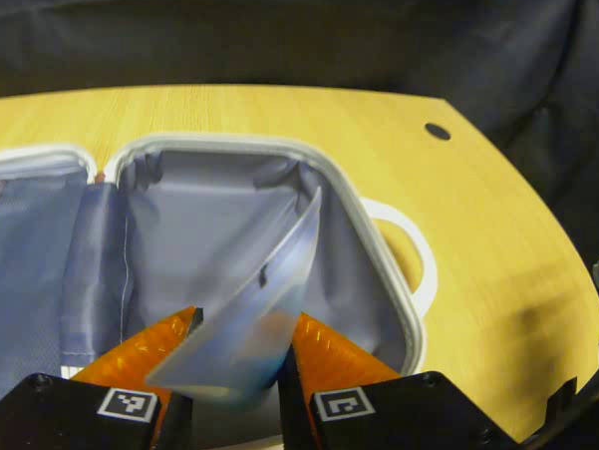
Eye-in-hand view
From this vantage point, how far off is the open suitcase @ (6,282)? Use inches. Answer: 6.2
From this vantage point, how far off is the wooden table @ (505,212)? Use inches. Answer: 15.8
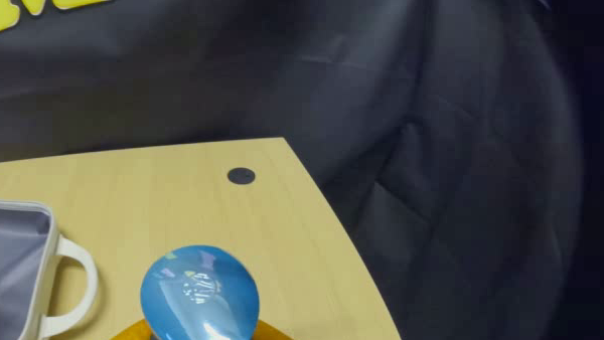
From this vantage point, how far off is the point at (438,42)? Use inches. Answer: 32.3
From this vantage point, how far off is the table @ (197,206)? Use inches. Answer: 22.2
